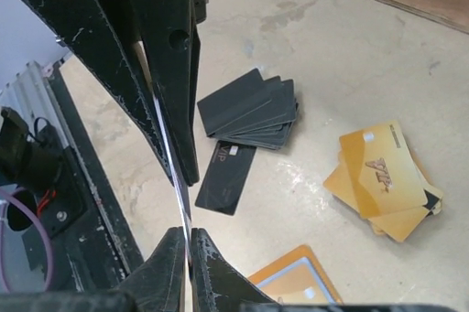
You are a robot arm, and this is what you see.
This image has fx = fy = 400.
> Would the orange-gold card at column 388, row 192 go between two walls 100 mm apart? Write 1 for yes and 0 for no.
1
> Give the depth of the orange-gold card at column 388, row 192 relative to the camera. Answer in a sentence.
The z-distance from the camera to the orange-gold card at column 388, row 192 is 0.342 m.
